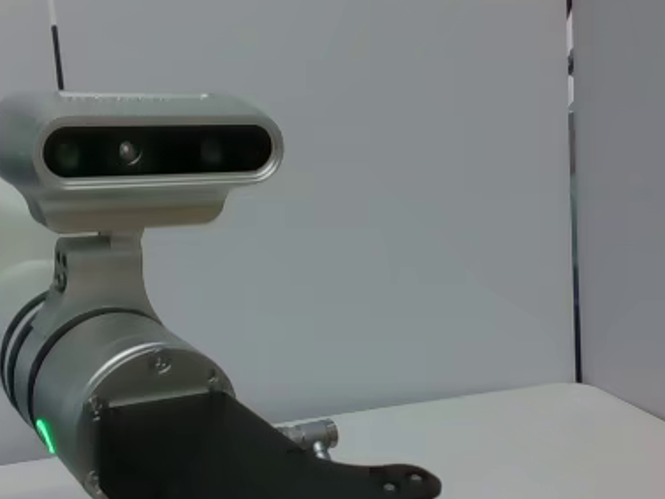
point [76, 11] depth (from camera) (centimeters):
78.4
point [171, 364] distance from viewpoint (centimeters):
32.2
point [579, 146] distance from viewpoint (centimeters):
88.5
range to point [533, 169] (centimeters):
89.1
depth of point [583, 292] (centimeters):
90.7
